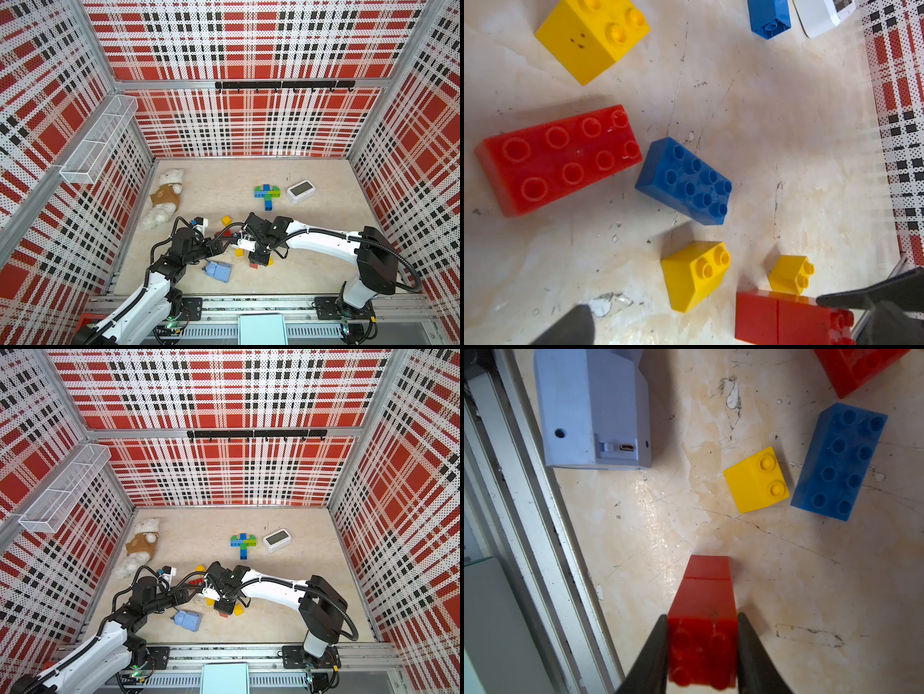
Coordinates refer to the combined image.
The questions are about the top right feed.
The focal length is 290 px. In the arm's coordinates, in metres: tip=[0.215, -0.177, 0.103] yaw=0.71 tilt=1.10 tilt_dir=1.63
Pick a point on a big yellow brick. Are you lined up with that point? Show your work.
Big yellow brick: at (592, 27)
Going straight down, the gripper lands at: (598, 297)
Offset right in the image ~ -0.041 m
Offset up in the image ~ 0.112 m
Image right, in the arm's axes = (cos(yaw), sin(yaw)) = (cos(0.71), sin(0.71)) = (0.758, 0.652)
Image up, in the arm's axes = (-sin(yaw), cos(yaw)) = (-0.652, 0.758)
Move = offset right * image right + offset up * image up = -0.041 * (0.758, 0.652) + 0.112 * (-0.652, 0.758) = (-0.104, 0.058) m
Goal = tip + move = (0.215, -0.177) + (-0.104, 0.058) = (0.111, -0.119) m
Length of the move = sqrt((-0.104)**2 + 0.058**2) = 0.119 m
Lined up (within 0.02 m)? 0.119 >= 0.02, so no
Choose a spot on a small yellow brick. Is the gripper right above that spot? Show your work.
Small yellow brick: at (694, 274)
Going straight down, the gripper lands at: (598, 297)
Offset right in the image ~ 0.041 m
Offset up in the image ~ 0.011 m
Image right, in the arm's axes = (cos(yaw), sin(yaw)) = (cos(0.71), sin(0.71)) = (0.758, 0.652)
Image up, in the arm's axes = (-sin(yaw), cos(yaw)) = (-0.652, 0.758)
Move = offset right * image right + offset up * image up = 0.041 * (0.758, 0.652) + 0.011 * (-0.652, 0.758) = (0.024, 0.035) m
Goal = tip + move = (0.215, -0.177) + (0.024, 0.035) = (0.239, -0.142) m
Length of the move = sqrt(0.024**2 + 0.035**2) = 0.042 m
Lined up (within 0.02 m)? 0.042 >= 0.02, so no
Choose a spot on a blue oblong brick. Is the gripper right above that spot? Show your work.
Blue oblong brick: at (683, 180)
Going straight down, the gripper lands at: (598, 297)
Offset right in the image ~ 0.036 m
Offset up in the image ~ 0.063 m
Image right, in the arm's axes = (cos(yaw), sin(yaw)) = (cos(0.71), sin(0.71)) = (0.758, 0.652)
Image up, in the arm's axes = (-sin(yaw), cos(yaw)) = (-0.652, 0.758)
Move = offset right * image right + offset up * image up = 0.036 * (0.758, 0.652) + 0.063 * (-0.652, 0.758) = (-0.014, 0.071) m
Goal = tip + move = (0.215, -0.177) + (-0.014, 0.071) = (0.201, -0.106) m
Length of the move = sqrt((-0.014)**2 + 0.071**2) = 0.072 m
Lined up (within 0.02 m)? 0.072 >= 0.02, so no
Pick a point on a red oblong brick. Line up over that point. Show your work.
Red oblong brick: at (558, 159)
Going straight down, the gripper lands at: (598, 297)
Offset right in the image ~ -0.037 m
Offset up in the image ~ 0.058 m
Image right, in the arm's axes = (cos(yaw), sin(yaw)) = (cos(0.71), sin(0.71)) = (0.758, 0.652)
Image up, in the arm's axes = (-sin(yaw), cos(yaw)) = (-0.652, 0.758)
Move = offset right * image right + offset up * image up = -0.037 * (0.758, 0.652) + 0.058 * (-0.652, 0.758) = (-0.066, 0.020) m
Goal = tip + move = (0.215, -0.177) + (-0.066, 0.020) = (0.149, -0.157) m
Length of the move = sqrt((-0.066)**2 + 0.020**2) = 0.069 m
Lined up before the move (within 0.02 m)? 0.069 >= 0.02, so no
